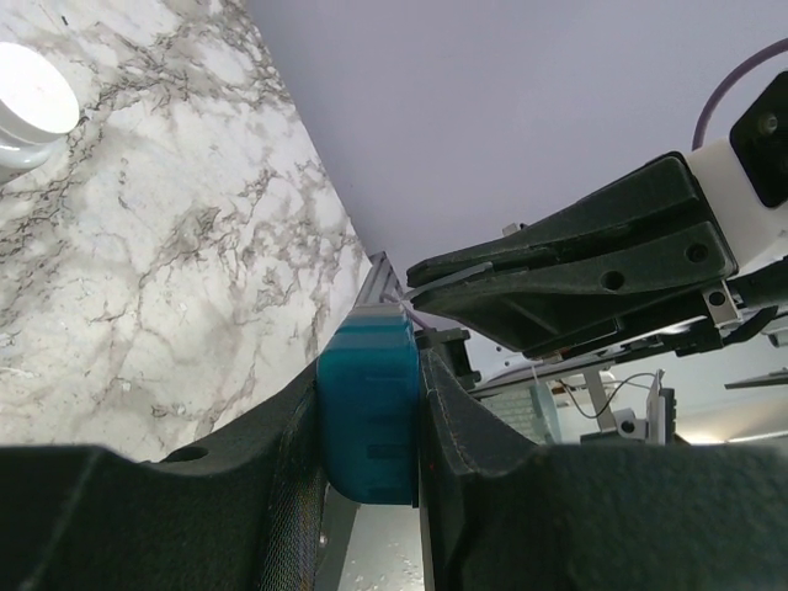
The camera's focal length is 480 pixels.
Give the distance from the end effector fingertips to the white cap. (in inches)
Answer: 7 inches
